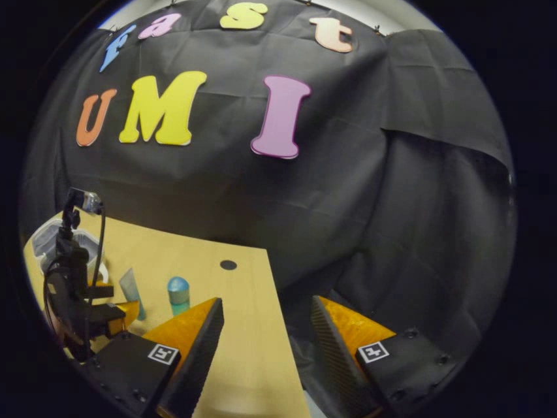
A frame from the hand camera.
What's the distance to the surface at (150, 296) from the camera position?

roughly 37.6 centimetres

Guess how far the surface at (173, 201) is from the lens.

roughly 67.5 centimetres

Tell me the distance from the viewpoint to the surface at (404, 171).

roughly 71.6 centimetres

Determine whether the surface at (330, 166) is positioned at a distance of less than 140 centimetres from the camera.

yes

